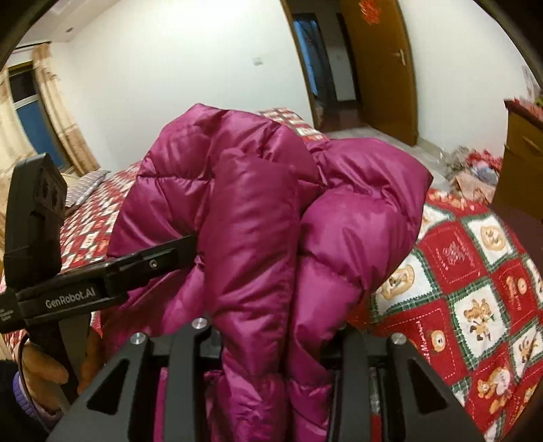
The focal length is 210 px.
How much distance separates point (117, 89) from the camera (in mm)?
1433

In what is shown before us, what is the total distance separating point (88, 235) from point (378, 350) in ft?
2.869

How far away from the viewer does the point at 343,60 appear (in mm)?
2104

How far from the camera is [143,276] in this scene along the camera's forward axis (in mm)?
104

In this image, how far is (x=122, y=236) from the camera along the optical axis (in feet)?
0.388

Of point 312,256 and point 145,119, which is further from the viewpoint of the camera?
point 145,119

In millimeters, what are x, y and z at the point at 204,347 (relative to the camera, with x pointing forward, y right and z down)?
(73, -25, 47)

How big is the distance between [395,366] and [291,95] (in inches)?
91.21

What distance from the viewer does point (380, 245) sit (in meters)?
0.077

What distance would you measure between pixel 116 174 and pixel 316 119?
6.628 feet

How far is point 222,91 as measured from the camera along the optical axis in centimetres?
173.6

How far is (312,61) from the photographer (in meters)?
1.589

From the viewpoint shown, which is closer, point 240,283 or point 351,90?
point 240,283

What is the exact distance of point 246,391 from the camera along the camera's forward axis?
0.211 feet

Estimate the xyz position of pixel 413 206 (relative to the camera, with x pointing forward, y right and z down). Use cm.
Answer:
(8.5, 7.4, -1.3)

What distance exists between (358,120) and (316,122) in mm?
966

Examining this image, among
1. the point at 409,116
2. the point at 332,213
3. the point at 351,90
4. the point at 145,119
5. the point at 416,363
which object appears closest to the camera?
the point at 416,363

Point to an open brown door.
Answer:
(380, 65)
